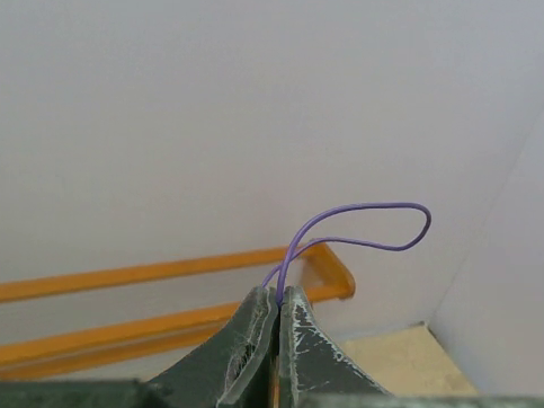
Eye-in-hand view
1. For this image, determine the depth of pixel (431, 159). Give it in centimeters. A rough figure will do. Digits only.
77
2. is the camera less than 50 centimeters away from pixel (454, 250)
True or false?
False
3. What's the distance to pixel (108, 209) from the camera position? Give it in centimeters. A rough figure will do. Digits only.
60
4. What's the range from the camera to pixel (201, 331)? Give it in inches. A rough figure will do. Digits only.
27
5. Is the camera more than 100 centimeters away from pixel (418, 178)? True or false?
False
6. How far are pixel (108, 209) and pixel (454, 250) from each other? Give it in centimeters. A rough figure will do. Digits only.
67
